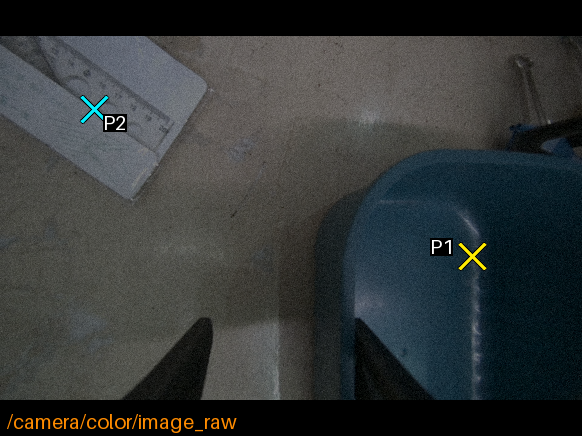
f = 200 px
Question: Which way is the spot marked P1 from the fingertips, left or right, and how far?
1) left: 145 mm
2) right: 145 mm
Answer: 2

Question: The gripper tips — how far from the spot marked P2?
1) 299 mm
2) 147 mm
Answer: 2

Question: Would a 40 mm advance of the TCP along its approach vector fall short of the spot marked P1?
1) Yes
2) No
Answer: 1

